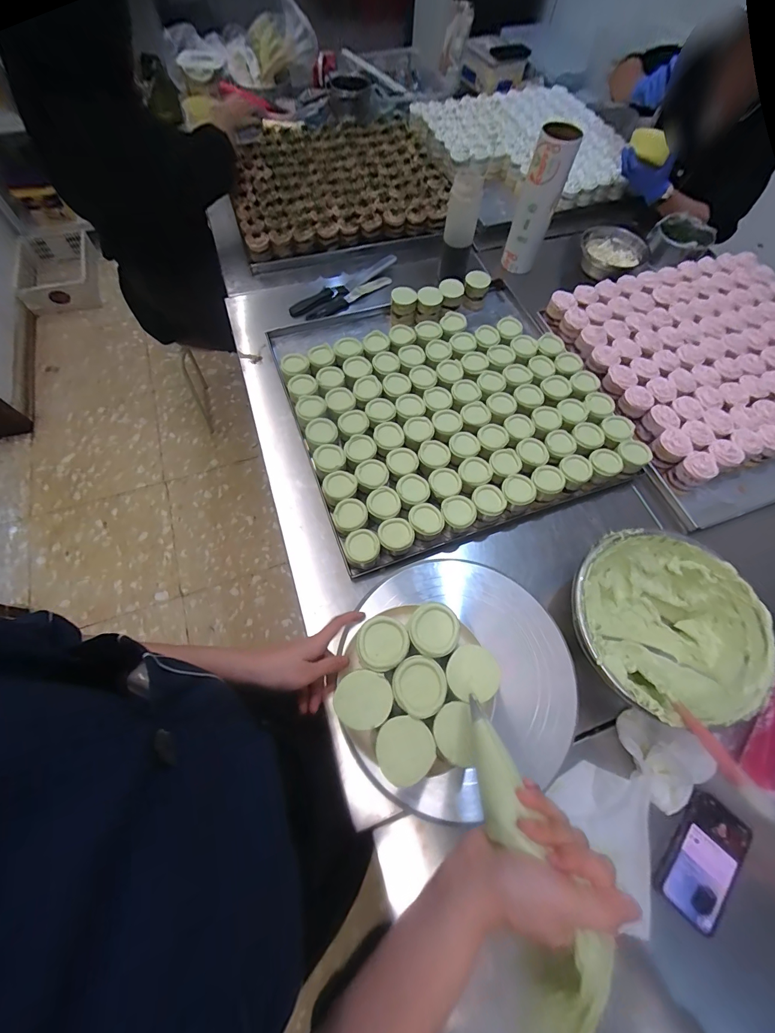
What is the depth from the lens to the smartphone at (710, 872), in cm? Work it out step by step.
Edges: (726, 806), (680, 915)
True size across the line of sight ~ 15.8 cm
Size in pixels = sqrt((726 - 680)**2 + (915 - 806)**2) = 118 px
Focal length ~ 370 px
Distance = focal length * true size / size in pixels = 370 * 15.8 / 118 = 49.5 cm
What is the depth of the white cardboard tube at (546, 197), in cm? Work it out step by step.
Edges: (566, 122), (510, 272)
True size across the line of sight ~ 37.6 cm
Size in pixels = sqrt((566 - 510)**2 + (272 - 122)**2) = 160 px
Distance = focal length * true size / size in pixels = 370 * 37.6 / 160 = 87.0 cm
